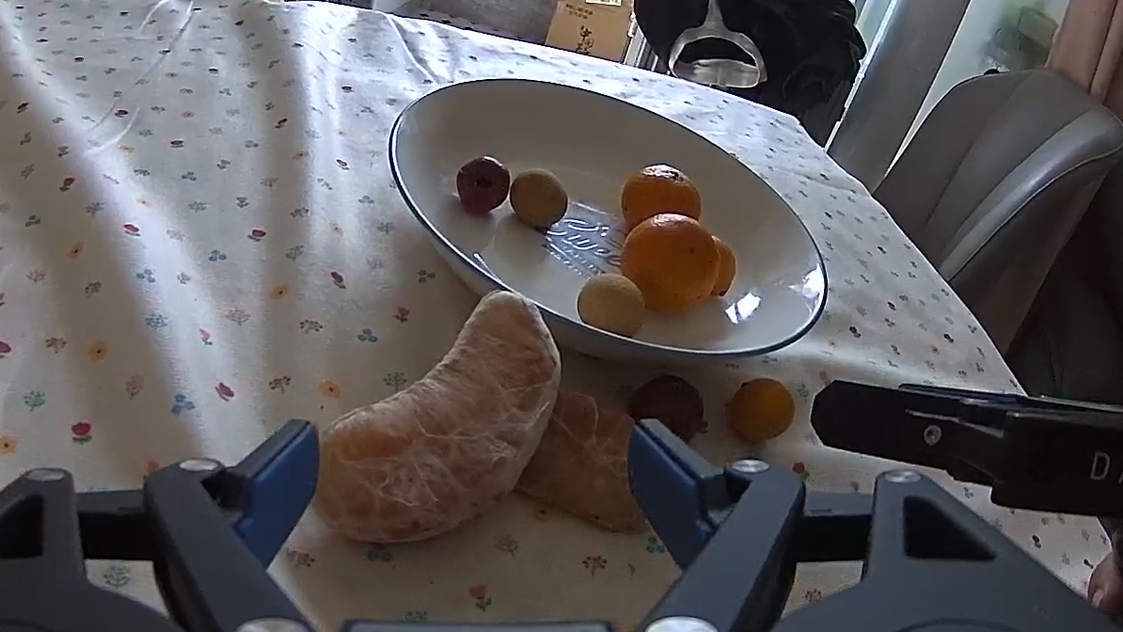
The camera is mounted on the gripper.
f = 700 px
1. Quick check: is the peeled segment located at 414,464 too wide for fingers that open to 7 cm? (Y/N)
N.
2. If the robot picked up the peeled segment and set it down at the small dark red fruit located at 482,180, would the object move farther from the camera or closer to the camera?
farther
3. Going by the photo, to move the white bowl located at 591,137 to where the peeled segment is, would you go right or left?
left
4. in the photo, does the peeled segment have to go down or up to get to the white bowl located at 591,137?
up
